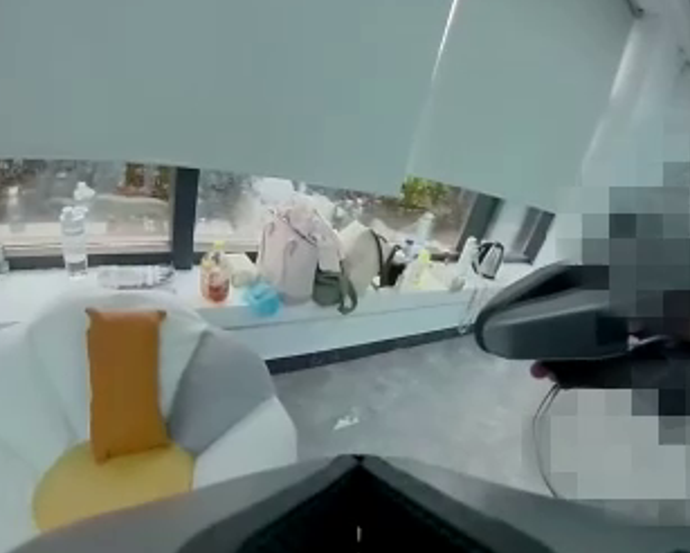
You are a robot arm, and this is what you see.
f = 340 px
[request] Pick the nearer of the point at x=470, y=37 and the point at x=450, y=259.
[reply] the point at x=470, y=37
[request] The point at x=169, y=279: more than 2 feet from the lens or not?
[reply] yes
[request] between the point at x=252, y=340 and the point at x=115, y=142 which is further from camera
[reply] the point at x=252, y=340
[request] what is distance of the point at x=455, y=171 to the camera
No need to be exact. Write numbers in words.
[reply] six feet
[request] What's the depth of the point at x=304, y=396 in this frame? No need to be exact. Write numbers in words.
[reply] five feet
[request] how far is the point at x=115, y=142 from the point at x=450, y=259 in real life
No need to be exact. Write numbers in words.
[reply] six feet
